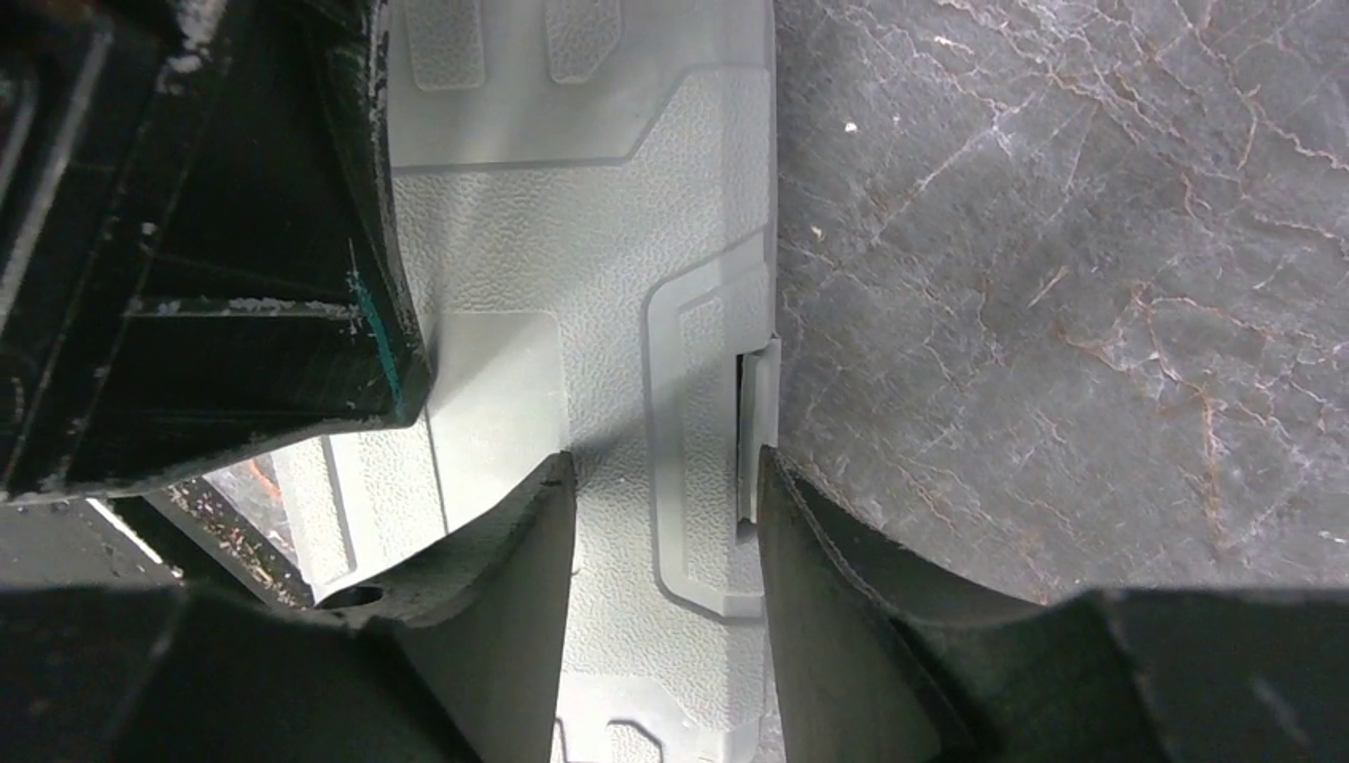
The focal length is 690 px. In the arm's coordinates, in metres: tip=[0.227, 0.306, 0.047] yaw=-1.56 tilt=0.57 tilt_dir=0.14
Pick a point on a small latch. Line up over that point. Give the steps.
Small latch: pixel (758, 426)
Spot straight below the gripper: (665, 462)
Gap right in the image ≈ 0.019 m
Gap up in the image ≈ 0.007 m
Image right, in the arm's axes = (cos(yaw), sin(yaw)) = (cos(-1.56), sin(-1.56)) = (0.011, -1.000)
Image up, in the arm's axes = (-sin(yaw), cos(yaw)) = (1.000, 0.011)
Move = gap right × image right + gap up × image up = 0.019 × (0.011, -1.000) + 0.007 × (1.000, 0.011) = (0.007, -0.019) m
Target = tip + move = (0.227, 0.306) + (0.007, -0.019) = (0.234, 0.287) m
Length of the move = √(0.007² + (-0.019)²) = 0.02025 m
Lined up before the move (within 0.02 m)? 0.02025 ≥ 0.02, so no
